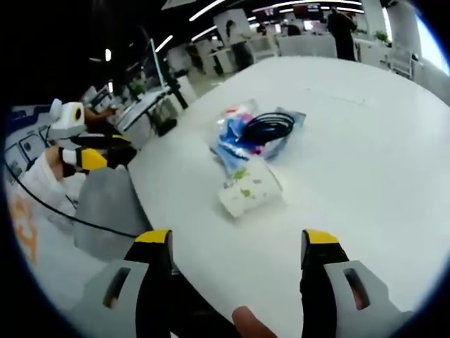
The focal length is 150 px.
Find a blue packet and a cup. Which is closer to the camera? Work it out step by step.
Blue packet: at (239, 144), depth ≈ 31.5 cm
Cup: at (247, 189), depth ≈ 19.8 cm
Depths: 19.8 < 31.5
Closer to the camera: cup
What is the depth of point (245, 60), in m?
2.92
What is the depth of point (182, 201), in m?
0.30
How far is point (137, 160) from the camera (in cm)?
51.6
